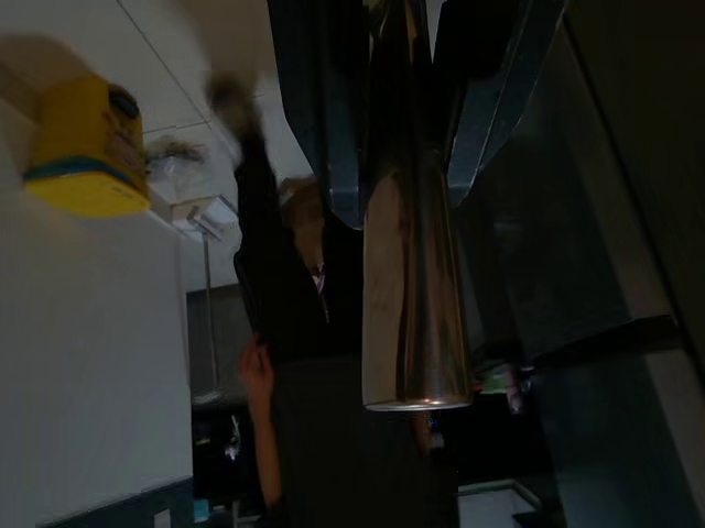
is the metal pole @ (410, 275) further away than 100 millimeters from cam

nope

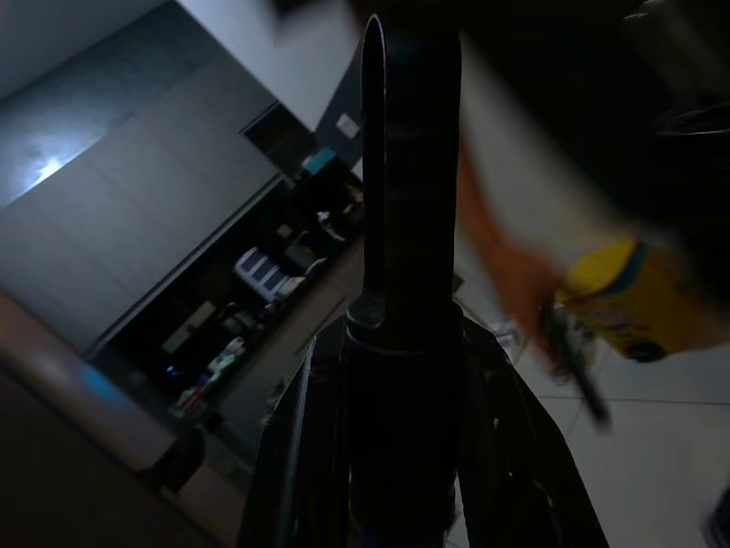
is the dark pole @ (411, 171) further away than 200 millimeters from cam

nope

